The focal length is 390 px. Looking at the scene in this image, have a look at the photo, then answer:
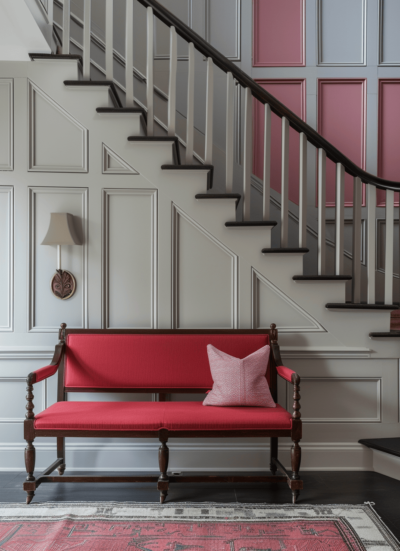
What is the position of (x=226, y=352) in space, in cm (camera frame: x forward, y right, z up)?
(265, 18, -52)

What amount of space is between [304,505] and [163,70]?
371 cm

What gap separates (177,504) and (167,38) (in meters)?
3.85

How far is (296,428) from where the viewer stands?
2.18 metres

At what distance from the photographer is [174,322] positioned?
9.21ft

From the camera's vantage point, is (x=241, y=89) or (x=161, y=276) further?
(x=241, y=89)

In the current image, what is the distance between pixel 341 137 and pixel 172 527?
350 cm

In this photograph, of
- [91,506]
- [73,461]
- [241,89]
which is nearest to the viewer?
[91,506]

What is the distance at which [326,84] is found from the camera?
379 cm

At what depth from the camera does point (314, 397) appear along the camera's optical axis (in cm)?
278

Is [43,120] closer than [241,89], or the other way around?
[43,120]

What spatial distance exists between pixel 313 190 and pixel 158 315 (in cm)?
198

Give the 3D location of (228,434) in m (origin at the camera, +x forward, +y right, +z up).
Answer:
(2.20, 0.16, -0.90)

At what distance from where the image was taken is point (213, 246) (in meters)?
2.81

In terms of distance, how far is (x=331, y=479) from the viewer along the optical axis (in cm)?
258

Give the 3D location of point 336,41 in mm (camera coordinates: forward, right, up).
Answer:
(3760, 1309, 2248)

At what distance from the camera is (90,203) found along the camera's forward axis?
2803 mm

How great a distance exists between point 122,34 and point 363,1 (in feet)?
7.58

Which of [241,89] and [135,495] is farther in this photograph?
[241,89]

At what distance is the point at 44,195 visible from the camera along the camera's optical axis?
2.79 meters

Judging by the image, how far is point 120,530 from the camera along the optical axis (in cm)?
194

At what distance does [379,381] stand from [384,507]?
84 cm

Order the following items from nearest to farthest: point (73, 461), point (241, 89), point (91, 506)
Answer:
point (91, 506)
point (73, 461)
point (241, 89)
